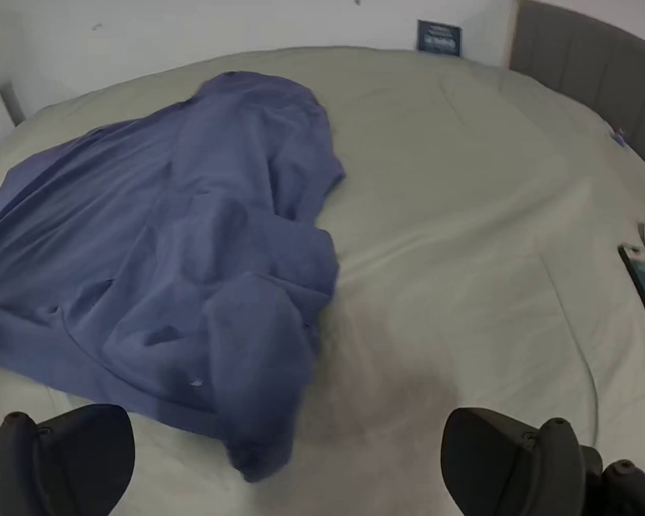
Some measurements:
How far is the point at (x=253, y=28) beyond the point at (x=66, y=158) as seen from the camera?
A. 46.7 centimeters B. 240.8 centimeters C. 80.7 centimeters D. 139.4 centimeters
-> A
which is deeper the point at (x=484, y=227) or the point at (x=187, y=489)
A. the point at (x=187, y=489) B. the point at (x=484, y=227)
-> B
Next, the distance between the point at (x=66, y=158) and the point at (x=253, y=28).
A. 38.4 centimeters B. 367.1 centimeters C. 173.0 centimeters D. 81.6 centimeters
-> D
For the log: distance between the point at (x=484, y=227) and the point at (x=451, y=117)?
A. 24.5 centimeters B. 52.5 centimeters C. 112.5 centimeters D. 11.4 centimeters
-> A
Of the two, the point at (x=188, y=142) and the point at (x=451, y=117), which one is farther back?
A. the point at (x=451, y=117) B. the point at (x=188, y=142)
-> A
I want to know how far the point at (x=472, y=325) is from the camera.
A. 1.7 centimeters B. 18.4 centimeters C. 8.4 centimeters D. 3.8 centimeters
-> B
